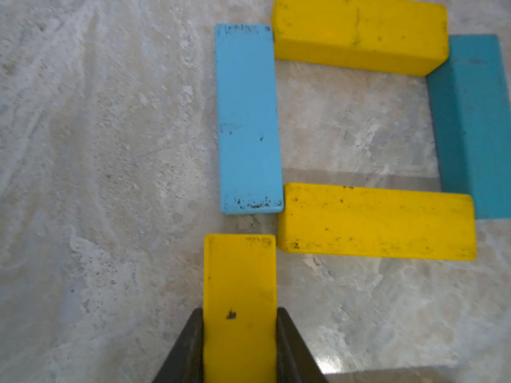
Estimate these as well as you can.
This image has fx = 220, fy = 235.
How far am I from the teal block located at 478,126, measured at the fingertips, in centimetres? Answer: about 14.5 cm
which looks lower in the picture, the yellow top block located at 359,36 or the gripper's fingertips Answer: the gripper's fingertips
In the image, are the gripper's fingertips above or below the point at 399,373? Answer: above
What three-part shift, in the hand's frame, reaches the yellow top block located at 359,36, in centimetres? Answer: 5.9 cm to the right, 10.6 cm up, 6.7 cm forward
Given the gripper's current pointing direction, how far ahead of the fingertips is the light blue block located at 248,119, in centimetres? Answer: about 4.2 cm
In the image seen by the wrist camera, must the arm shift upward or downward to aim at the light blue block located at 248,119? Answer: up
